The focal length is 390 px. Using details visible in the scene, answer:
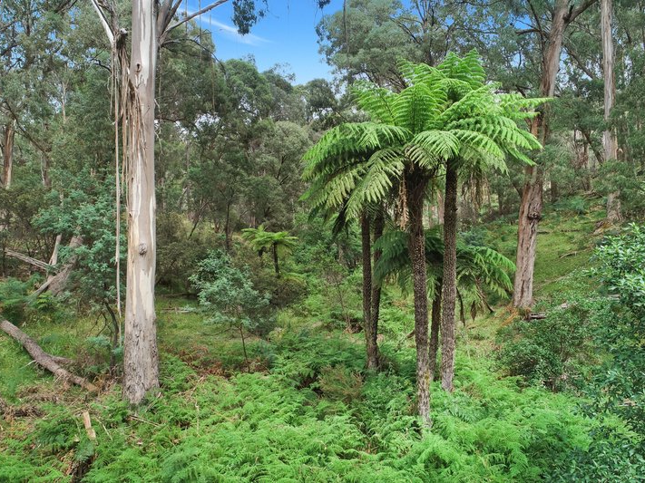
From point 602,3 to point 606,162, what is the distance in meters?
7.22

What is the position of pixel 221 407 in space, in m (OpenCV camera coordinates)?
(-1.74, 2.88, 6.83)

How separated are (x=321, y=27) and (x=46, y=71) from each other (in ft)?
48.2

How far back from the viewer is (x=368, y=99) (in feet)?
18.8

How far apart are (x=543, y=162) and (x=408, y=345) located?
21.5 ft

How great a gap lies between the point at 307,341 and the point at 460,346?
410 cm

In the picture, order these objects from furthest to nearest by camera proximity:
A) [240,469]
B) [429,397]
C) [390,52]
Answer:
1. [390,52]
2. [429,397]
3. [240,469]

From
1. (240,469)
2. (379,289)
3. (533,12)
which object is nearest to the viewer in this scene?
(240,469)

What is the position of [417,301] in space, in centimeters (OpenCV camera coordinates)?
(145, 91, 596)

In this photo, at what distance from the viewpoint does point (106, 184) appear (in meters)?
9.41

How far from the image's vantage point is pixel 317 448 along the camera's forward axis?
545 cm

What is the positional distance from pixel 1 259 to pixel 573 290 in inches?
774

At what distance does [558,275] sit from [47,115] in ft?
76.2

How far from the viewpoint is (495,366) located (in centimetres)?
865

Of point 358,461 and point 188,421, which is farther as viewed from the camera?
point 188,421

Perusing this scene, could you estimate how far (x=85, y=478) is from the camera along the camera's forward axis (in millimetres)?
4862

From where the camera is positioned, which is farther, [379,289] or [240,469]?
[379,289]

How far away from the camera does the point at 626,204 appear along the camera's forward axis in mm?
10396

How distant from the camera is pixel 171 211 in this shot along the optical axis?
18.8 m

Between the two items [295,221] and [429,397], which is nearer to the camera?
[429,397]

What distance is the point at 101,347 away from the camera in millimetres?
8956

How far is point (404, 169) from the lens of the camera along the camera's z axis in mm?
5583

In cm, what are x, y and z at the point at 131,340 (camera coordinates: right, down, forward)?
(-336, 174, 694)
